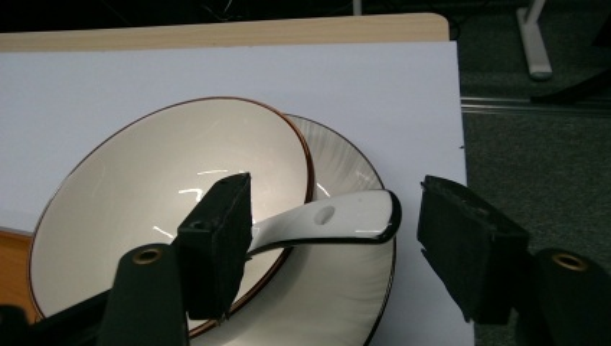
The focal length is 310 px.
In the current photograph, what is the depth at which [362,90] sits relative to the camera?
0.254m

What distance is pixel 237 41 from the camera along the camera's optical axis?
384 mm

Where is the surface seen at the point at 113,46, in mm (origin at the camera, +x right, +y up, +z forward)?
(-265, 174, 429)

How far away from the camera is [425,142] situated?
0.697ft

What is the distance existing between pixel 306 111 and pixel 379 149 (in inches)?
2.69

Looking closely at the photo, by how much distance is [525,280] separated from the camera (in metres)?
0.065

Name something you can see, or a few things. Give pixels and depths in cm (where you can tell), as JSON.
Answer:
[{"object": "saucer", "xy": [346, 303], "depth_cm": 14.6}, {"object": "spoon", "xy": [339, 216]}]

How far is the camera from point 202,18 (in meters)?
1.398

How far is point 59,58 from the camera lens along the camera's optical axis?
1.285 feet

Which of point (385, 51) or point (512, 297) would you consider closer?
point (512, 297)

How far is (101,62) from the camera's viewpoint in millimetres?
365

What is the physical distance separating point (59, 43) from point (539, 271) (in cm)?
61.1

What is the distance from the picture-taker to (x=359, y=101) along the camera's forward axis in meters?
0.246

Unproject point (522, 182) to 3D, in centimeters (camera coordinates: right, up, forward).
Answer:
(65.9, -2.9, 94.3)

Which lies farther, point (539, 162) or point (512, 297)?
point (539, 162)

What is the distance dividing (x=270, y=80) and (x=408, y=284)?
206mm

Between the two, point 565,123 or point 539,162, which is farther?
point 565,123

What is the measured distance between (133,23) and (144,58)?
1.178 m
